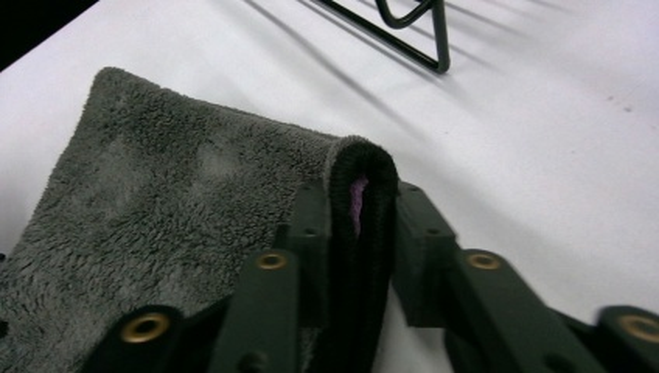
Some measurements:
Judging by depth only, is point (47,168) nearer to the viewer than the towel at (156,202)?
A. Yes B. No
B
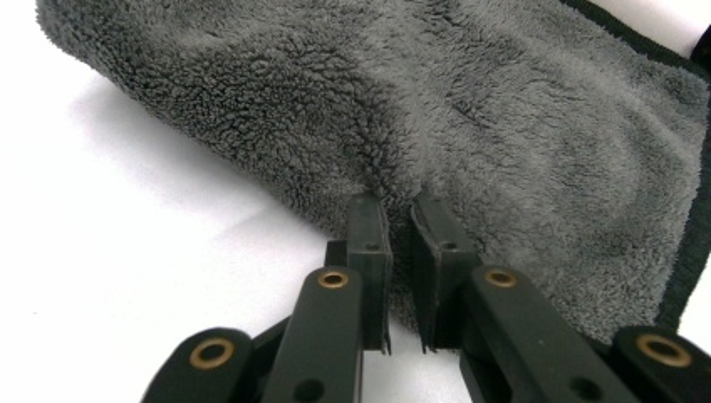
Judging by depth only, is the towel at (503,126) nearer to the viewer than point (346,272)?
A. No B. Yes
A
